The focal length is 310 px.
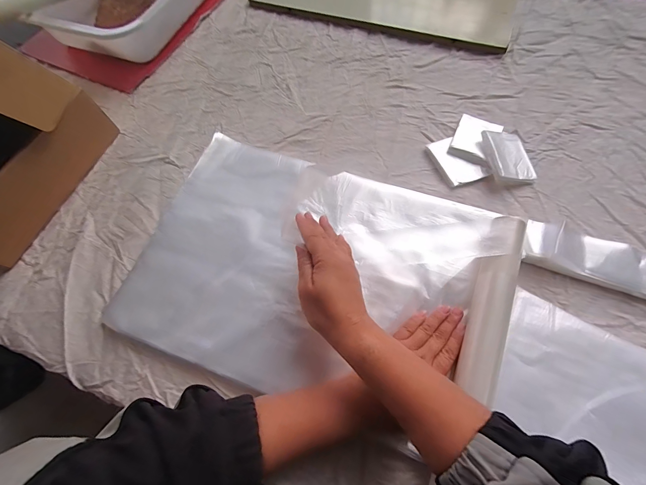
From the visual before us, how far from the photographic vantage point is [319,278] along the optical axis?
30.5 centimetres

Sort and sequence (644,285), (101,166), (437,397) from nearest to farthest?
(437,397), (644,285), (101,166)

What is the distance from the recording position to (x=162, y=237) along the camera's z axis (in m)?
0.425

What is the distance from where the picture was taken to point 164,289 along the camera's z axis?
0.391 metres

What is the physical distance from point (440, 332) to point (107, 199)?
0.491 meters

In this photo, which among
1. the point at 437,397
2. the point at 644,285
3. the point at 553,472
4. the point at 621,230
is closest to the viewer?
the point at 553,472

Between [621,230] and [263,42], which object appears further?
[263,42]

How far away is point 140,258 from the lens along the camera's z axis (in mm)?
424

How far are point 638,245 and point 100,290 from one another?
700 mm

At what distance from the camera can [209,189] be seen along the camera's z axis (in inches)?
17.58

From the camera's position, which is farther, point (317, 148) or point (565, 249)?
point (317, 148)

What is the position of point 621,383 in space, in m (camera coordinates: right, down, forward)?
(0.311, 0.147, 0.327)

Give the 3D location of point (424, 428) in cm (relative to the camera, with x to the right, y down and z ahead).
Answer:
(7.7, 14.1, 23.8)

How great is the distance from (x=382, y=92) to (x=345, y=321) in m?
0.419

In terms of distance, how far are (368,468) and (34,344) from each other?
437mm

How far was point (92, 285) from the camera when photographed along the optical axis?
0.416 meters

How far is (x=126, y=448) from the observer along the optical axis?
0.231 m

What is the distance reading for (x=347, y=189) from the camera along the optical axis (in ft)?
1.445

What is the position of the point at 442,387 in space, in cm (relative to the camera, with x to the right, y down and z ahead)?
(9.4, 11.3, 24.5)

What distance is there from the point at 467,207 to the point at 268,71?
16.29 inches

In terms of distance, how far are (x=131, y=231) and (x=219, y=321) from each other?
0.198 m

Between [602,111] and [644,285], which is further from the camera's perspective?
[602,111]

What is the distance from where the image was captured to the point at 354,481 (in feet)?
1.052
